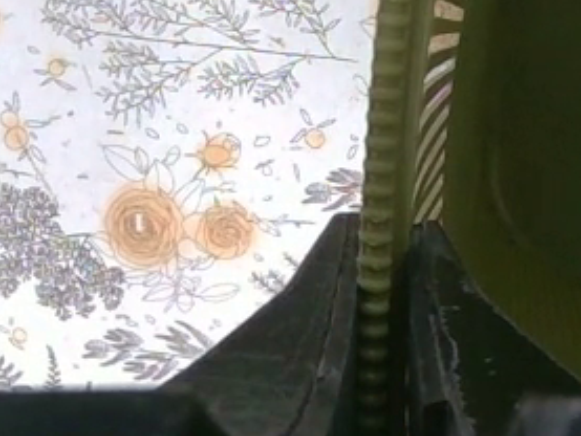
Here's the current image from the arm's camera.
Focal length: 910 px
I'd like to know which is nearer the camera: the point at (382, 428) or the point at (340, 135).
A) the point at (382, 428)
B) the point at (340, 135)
A

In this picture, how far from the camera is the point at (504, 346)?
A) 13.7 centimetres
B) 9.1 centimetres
B

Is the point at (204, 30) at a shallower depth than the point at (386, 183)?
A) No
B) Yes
A

